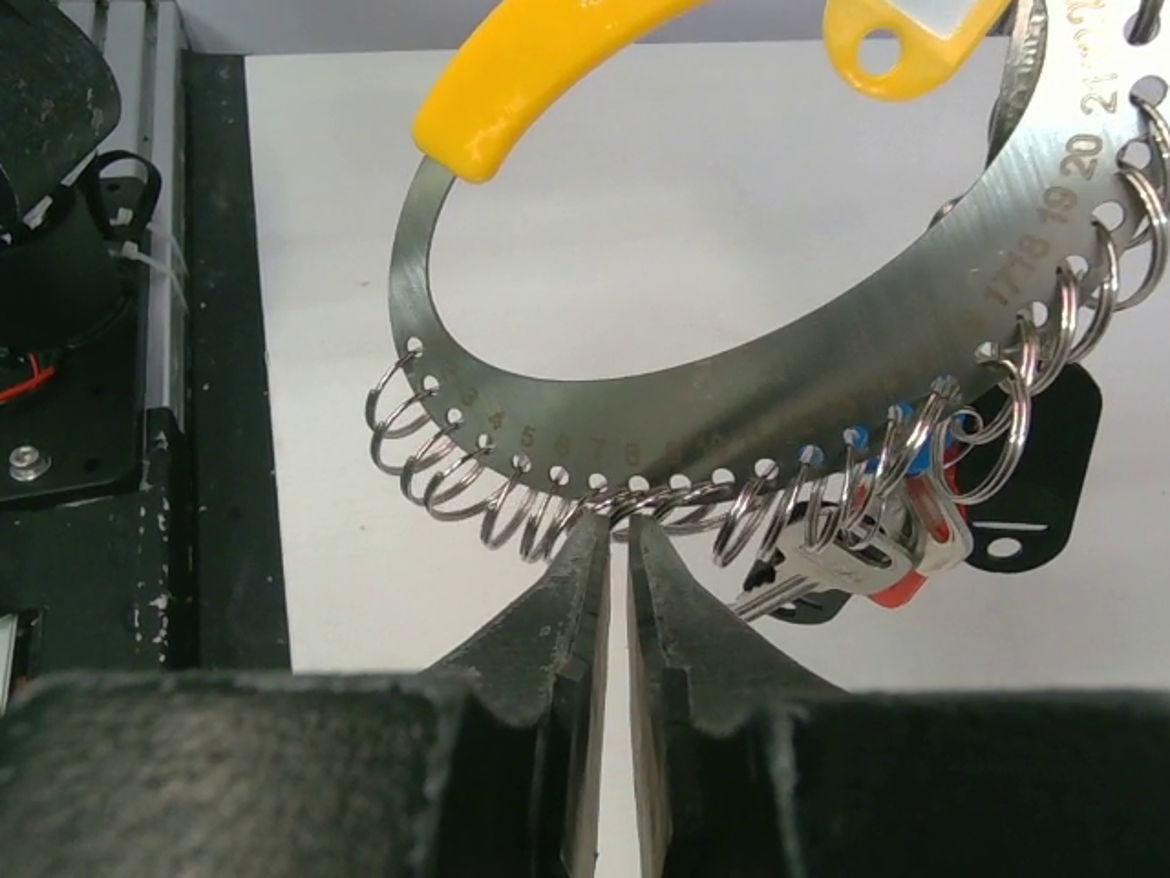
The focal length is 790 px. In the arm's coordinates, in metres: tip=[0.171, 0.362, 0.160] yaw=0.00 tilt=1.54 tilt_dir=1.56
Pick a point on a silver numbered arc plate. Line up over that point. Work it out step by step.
Silver numbered arc plate: pixel (735, 410)
Spot straight below the gripper: (616, 529)
Error right in the picture: about 0.017 m
Error up in the picture: about 0.007 m
Picture right, in the arm's axes = (cos(yaw), sin(yaw)) = (cos(0.00), sin(0.00)) = (1.000, 0.000)
Picture up, in the arm's axes = (-sin(yaw), cos(yaw)) = (0.000, 1.000)
Move = error right * picture right + error up * picture up = 0.017 * (1.000, 0.000) + 0.007 * (0.000, 1.000) = (0.017, 0.007) m
Goal = tip + move = (0.171, 0.362) + (0.017, 0.007) = (0.188, 0.369) m
Length of the move = sqrt(0.017^2 + 0.007^2) = 0.018 m
Lined up before the move (within 0.02 m)? 0.018 < 0.02, so yes
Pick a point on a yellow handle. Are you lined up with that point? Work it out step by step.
Yellow handle: pixel (935, 53)
Spot straight below the gripper: (616, 529)
Error right in the picture: about 0.040 m
Error up in the picture: about 0.040 m
Picture right, in the arm's axes = (cos(yaw), sin(yaw)) = (cos(0.00), sin(0.00)) = (1.000, 0.000)
Picture up, in the arm's axes = (-sin(yaw), cos(yaw)) = (0.000, 1.000)
Move = error right * picture right + error up * picture up = 0.040 * (1.000, 0.000) + 0.040 * (0.000, 1.000) = (0.040, 0.040) m
Goal = tip + move = (0.171, 0.362) + (0.040, 0.040) = (0.211, 0.402) m
Length of the move = sqrt(0.040^2 + 0.040^2) = 0.057 m
Lined up (within 0.02 m)? 0.057 >= 0.02, so no
